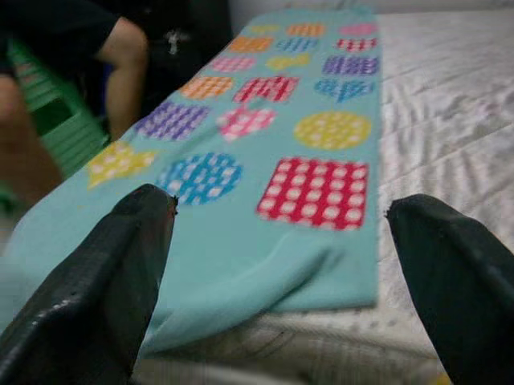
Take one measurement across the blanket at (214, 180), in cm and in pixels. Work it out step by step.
True span ~ 47.3 cm
Edges: (67, 180), (378, 180)
Span in the image = 378 - 67 = 311 px
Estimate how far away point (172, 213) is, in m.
0.10
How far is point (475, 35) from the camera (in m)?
0.92
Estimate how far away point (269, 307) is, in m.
0.30
